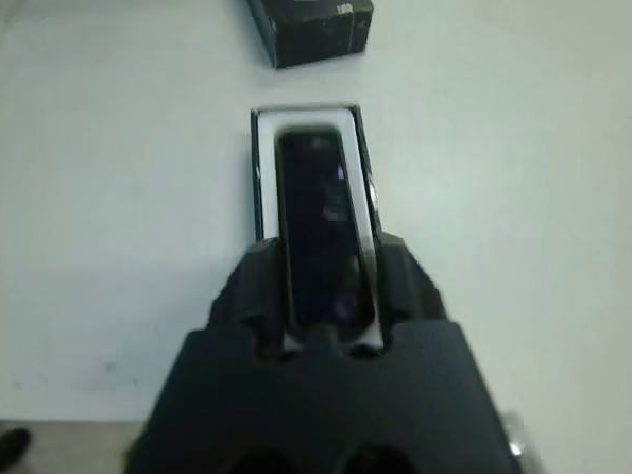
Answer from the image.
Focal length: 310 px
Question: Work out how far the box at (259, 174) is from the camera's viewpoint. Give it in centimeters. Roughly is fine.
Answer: Around 13 cm

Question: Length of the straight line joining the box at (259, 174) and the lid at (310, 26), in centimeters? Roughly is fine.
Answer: Around 8 cm

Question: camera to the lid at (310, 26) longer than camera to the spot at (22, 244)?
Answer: Yes

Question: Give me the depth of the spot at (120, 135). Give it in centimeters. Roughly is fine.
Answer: Around 16 cm

